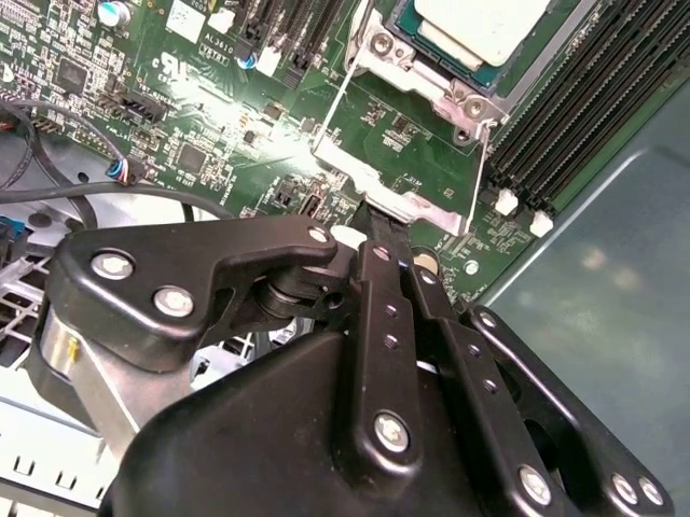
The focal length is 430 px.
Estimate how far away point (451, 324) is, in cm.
10.2
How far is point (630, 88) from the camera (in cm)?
17.3
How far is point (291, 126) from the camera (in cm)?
18.9
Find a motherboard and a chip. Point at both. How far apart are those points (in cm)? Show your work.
Motherboard: pixel (487, 108), depth ≈ 17.7 cm
Chip: pixel (70, 78), depth ≈ 18.2 cm
Offset across the image ≈ 17.8 cm
Depth offset = 18.2 − 17.7 = 0.5 cm
Straight-line distance = √(offset across the image² + depth offset²) = √(17.8² + 0.5²) = 17.8 cm
